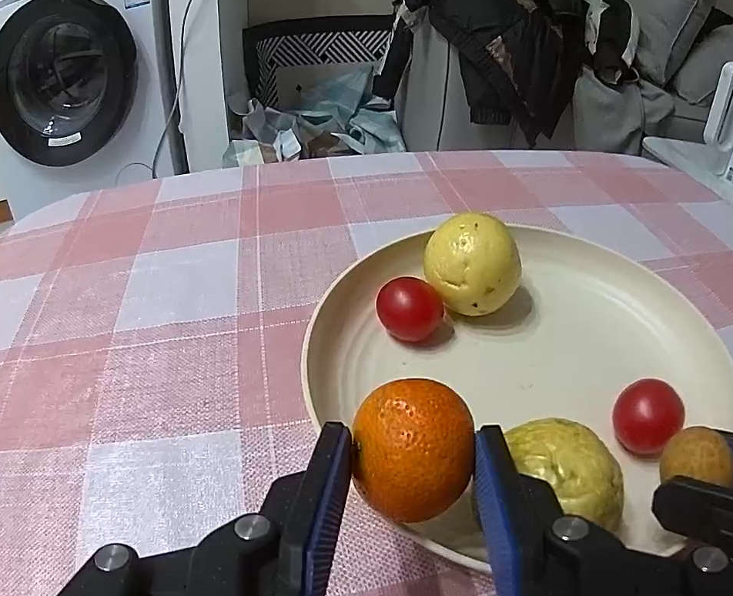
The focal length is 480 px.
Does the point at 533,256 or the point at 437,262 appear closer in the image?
the point at 437,262

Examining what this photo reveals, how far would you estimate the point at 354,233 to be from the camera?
0.304m

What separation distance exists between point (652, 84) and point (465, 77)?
612 mm

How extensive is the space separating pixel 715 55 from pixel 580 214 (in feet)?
4.566

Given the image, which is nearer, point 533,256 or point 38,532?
point 38,532

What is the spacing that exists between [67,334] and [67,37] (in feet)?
4.146

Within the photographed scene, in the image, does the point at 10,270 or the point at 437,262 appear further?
the point at 10,270

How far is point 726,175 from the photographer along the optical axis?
2.051 ft

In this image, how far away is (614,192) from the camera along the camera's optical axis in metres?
0.360

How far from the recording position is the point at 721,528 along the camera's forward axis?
88mm

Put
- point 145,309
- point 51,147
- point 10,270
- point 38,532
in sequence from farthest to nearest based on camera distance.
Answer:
point 51,147 → point 10,270 → point 145,309 → point 38,532

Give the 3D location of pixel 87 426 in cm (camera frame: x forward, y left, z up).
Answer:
(18.5, 12.9, -5.7)

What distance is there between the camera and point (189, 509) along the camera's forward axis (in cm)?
15.8

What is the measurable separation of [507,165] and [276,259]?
22.6 cm

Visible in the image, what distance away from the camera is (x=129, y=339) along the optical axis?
0.229 metres

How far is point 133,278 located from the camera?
0.269 metres

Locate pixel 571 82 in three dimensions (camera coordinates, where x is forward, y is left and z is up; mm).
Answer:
(932, -457, 499)

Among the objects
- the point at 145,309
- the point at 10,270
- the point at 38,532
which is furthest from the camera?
the point at 10,270

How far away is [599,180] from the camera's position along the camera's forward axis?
0.377 m

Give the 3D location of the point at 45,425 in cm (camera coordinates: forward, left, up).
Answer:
(18.3, 15.5, -5.8)

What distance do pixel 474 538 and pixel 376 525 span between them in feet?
0.116

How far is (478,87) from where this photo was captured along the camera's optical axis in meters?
0.880

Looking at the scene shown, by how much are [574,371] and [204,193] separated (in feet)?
0.965
